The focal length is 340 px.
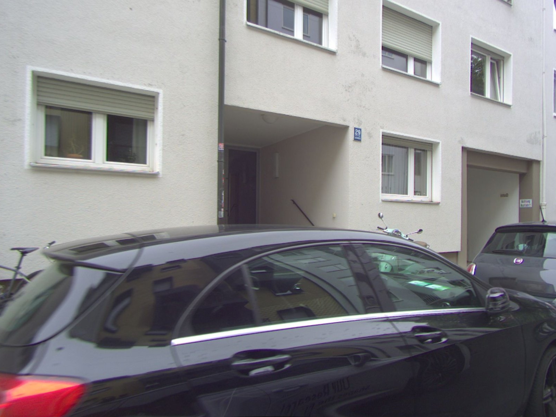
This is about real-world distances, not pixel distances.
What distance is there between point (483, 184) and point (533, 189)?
148 cm

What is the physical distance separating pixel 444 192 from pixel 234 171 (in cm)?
687

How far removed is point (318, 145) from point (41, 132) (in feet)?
17.2

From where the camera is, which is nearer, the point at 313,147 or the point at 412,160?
the point at 313,147

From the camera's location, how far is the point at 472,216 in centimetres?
1240

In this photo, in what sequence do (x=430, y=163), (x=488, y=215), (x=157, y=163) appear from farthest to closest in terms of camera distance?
(x=488, y=215) > (x=430, y=163) > (x=157, y=163)

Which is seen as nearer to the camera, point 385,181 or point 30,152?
point 30,152

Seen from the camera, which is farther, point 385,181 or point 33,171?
point 385,181

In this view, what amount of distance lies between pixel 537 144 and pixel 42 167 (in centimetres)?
1312

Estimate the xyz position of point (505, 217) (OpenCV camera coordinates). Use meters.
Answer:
(7.55, 0.28, 11.43)

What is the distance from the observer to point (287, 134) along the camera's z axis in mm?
8970

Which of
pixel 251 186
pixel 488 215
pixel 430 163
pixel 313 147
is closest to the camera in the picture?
pixel 313 147

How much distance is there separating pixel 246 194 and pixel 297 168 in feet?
10.0

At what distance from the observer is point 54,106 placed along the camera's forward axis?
480cm

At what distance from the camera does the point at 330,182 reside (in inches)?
292

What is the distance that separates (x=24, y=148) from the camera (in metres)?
4.41

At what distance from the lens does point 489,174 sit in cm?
1192

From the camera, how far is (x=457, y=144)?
8.85 meters

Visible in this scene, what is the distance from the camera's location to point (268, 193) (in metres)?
9.97

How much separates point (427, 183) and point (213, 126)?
5.69 meters

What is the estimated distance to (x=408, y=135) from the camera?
798cm

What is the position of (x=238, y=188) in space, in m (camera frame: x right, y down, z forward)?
(-1.34, -0.67, 11.69)

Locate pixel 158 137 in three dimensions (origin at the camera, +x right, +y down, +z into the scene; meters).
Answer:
(-1.80, -1.04, 5.15)
